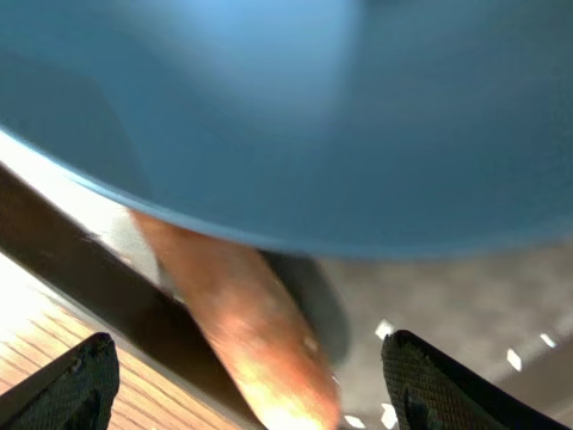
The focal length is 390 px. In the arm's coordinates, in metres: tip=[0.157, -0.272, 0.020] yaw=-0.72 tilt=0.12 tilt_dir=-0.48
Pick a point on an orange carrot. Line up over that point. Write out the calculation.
Orange carrot: at (252, 323)
Spot straight below the gripper: (241, 337)
Offset right in the picture ≈ 0.003 m
Offset up in the picture ≈ 0.004 m
Picture right, in the arm's axes = (cos(yaw), sin(yaw)) = (cos(-0.72), sin(-0.72)) = (0.752, -0.659)
Picture up, in the arm's axes = (-sin(yaw), cos(yaw)) = (0.659, 0.752)
Move = offset right × picture right + offset up × picture up = 0.003 × (0.752, -0.659) + 0.004 × (0.659, 0.752) = (0.005, 0.001) m
Target = tip + move = (0.157, -0.272) + (0.005, 0.001) = (0.162, -0.271) m
Distance to move = √(0.005² + 0.001²) = 0.005 m
Lined up before the move (within 0.02 m)? 0.005 < 0.02, so yes
